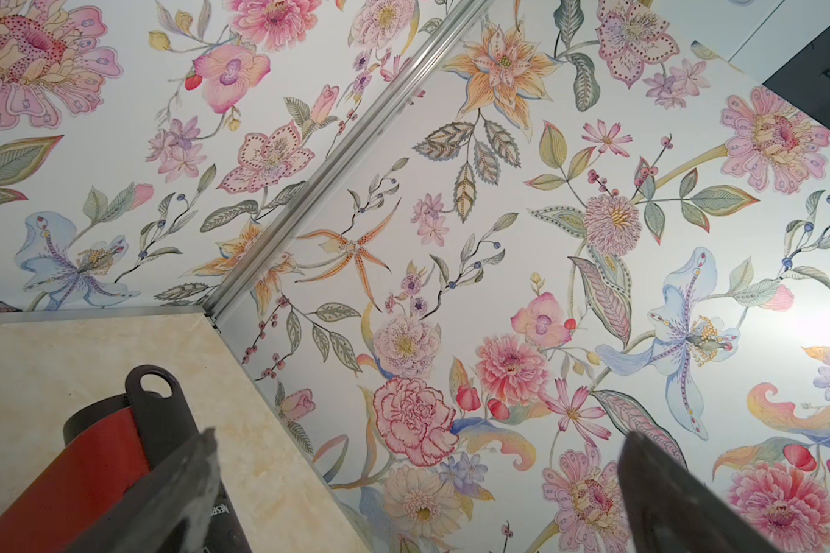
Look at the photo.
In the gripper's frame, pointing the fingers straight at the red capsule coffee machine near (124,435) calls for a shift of 19.0 cm to the left and 14.3 cm down.
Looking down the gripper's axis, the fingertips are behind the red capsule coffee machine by 11.4 cm.
